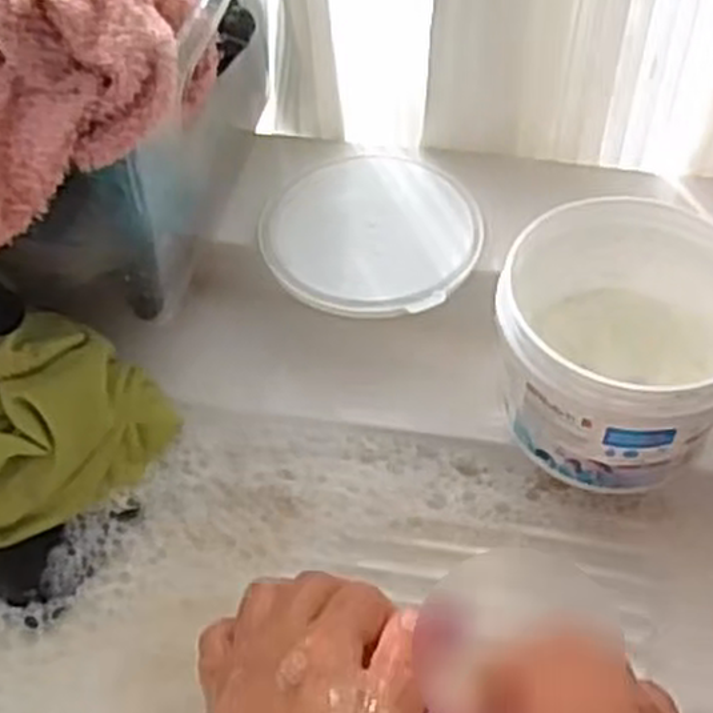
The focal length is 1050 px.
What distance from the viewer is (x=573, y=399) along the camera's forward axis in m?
0.484

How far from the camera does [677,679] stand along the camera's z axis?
50.3cm

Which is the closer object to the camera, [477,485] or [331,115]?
[477,485]

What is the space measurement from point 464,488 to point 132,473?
0.175 metres

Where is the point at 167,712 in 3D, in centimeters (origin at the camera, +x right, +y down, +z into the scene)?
(-8.6, 16.3, 48.5)

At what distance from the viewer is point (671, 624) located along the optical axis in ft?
1.689

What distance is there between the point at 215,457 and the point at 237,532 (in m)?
0.047

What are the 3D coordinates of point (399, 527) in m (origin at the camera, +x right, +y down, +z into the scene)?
(0.022, 0.088, 0.545)

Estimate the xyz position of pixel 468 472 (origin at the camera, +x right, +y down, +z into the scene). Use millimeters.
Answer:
(60, 62, 563)

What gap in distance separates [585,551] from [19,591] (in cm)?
28.6

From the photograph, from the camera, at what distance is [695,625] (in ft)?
1.691

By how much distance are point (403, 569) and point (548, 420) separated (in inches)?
4.26

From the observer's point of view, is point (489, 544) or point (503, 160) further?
point (503, 160)

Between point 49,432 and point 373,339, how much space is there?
185mm

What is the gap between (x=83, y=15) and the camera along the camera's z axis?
420mm

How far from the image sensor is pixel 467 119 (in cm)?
62.7

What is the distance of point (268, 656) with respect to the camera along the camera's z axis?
41.3cm

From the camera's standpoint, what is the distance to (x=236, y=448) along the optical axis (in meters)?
0.570

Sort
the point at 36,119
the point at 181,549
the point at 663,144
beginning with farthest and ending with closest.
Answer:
1. the point at 663,144
2. the point at 181,549
3. the point at 36,119

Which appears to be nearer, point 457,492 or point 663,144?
point 457,492

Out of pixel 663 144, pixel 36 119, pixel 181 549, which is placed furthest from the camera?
pixel 663 144

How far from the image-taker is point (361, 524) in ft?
1.785

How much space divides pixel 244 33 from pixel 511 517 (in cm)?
29.7
